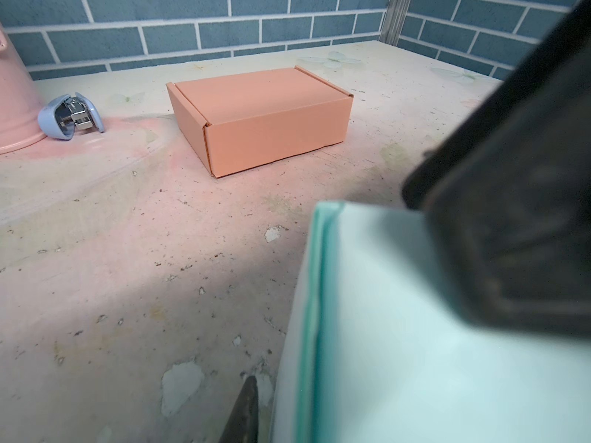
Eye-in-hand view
Question: how far do I still have to push forward to be even with the orange box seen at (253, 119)
Answer in cm. Answer in JSON.
Answer: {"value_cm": 16.2}

Question: Which direction and how far sideways to align the fingertips with the orange box? Answer in cm. Answer in JSON. Count left as positive.
Answer: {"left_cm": 1.5}

Question: To aim the TCP right at the orange box, is that up or down in the image? Answer in JSON.
Answer: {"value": "up"}

